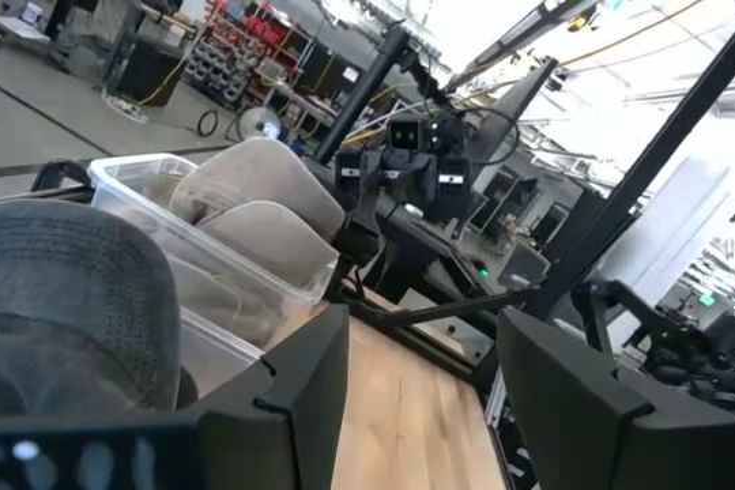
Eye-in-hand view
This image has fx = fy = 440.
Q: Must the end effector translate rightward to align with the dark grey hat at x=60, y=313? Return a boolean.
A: False
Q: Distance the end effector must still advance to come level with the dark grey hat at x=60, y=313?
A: 0.106 m
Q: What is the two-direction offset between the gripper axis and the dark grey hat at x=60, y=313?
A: Left 0.183 m; down 0.055 m
